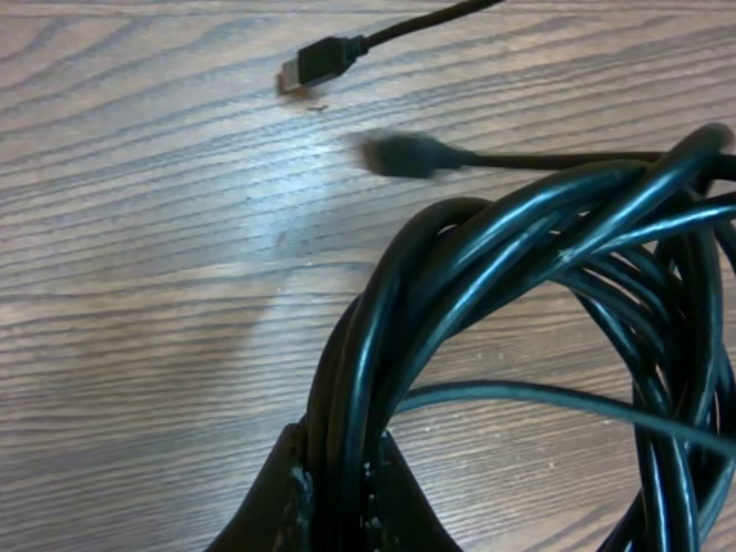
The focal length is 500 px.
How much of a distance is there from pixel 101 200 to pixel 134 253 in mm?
28

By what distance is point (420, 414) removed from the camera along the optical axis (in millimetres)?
261

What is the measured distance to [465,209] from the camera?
0.310 ft

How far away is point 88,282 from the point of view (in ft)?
0.71

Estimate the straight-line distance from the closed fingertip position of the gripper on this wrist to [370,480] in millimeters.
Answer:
22

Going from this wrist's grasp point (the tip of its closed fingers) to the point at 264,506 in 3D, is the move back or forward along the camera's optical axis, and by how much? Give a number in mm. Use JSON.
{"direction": "back", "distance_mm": 32}

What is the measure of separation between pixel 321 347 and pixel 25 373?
13.2cm

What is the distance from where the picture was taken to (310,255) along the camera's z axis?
0.25m

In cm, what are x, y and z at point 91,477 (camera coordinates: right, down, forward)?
(-12.4, 9.0, 21.6)

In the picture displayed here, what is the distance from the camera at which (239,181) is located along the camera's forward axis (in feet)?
0.78

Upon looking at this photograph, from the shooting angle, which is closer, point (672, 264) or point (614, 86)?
point (672, 264)

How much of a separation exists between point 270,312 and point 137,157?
0.310 ft

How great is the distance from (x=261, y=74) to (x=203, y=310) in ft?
0.39

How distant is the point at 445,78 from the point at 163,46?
143 mm

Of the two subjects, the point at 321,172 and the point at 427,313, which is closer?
the point at 427,313

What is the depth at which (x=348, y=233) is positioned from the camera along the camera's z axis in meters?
0.25

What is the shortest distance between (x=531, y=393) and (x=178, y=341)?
18.7 centimetres

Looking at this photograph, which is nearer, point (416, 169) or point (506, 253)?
point (506, 253)

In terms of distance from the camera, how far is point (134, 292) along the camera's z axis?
22.3 centimetres

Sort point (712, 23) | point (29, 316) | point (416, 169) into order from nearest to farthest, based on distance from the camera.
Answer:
1. point (29, 316)
2. point (416, 169)
3. point (712, 23)

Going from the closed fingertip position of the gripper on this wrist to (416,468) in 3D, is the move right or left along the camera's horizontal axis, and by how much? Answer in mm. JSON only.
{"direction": "right", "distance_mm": 30}

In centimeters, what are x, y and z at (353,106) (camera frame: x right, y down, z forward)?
(-0.8, -8.6, 25.4)

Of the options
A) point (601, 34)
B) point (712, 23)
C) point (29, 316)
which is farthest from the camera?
point (712, 23)

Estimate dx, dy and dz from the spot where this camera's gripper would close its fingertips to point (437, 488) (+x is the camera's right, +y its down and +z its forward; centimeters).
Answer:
(4.2, 7.8, 16.8)

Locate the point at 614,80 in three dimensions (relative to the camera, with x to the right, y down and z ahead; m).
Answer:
(0.145, -0.116, 0.300)

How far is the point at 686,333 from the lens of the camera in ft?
0.36

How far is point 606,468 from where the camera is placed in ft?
0.96
